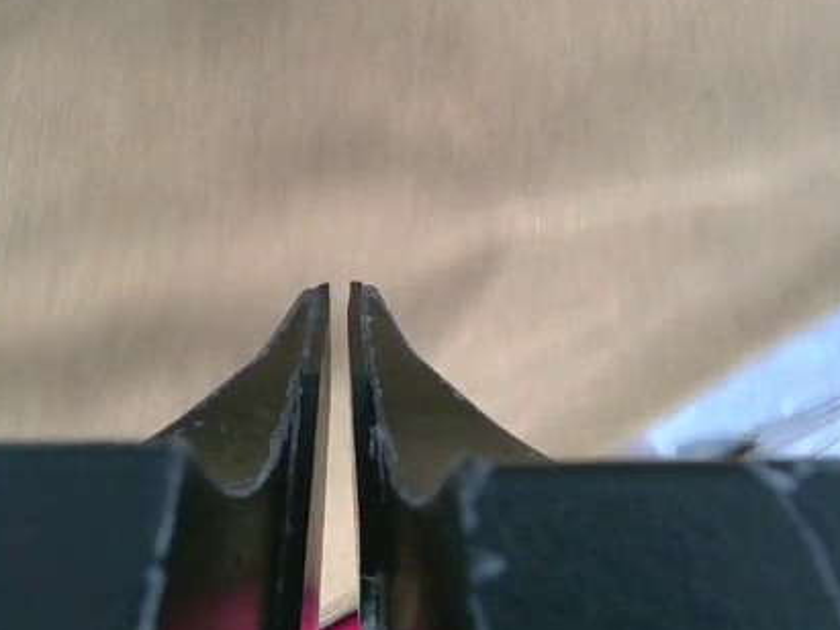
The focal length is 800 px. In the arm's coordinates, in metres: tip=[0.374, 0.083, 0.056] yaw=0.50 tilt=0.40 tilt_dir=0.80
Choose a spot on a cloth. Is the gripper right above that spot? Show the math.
Cloth: pixel (105, 31)
Where the gripper would land: (250, 133)
Offset right in the picture ~ -0.026 m
Offset up in the picture ~ 0.034 m
Picture right, in the arm's axes = (cos(yaw), sin(yaw)) = (cos(0.50), sin(0.50)) = (0.878, 0.479)
Picture up, in the arm's axes = (-sin(yaw), cos(yaw)) = (-0.479, 0.878)
Move = offset right * picture right + offset up * picture up = -0.026 * (0.878, 0.479) + 0.034 * (-0.479, 0.878) = (-0.039, 0.017) m
Goal = tip + move = (0.374, 0.083) + (-0.039, 0.017) = (0.335, 0.100) m
Distance to move = sqrt((-0.039)**2 + 0.017**2) = 0.043 m
Lined up (within 0.02 m)? 0.043 >= 0.02, so no
